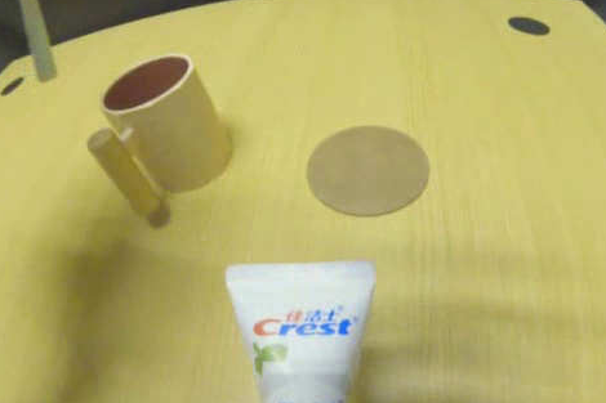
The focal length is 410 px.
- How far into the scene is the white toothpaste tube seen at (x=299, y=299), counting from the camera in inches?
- Roughly 5.1 in.
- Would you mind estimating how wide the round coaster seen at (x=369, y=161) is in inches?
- I'd put it at 3.5 in.
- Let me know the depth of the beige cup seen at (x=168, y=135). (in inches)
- Close to 9.9 in.
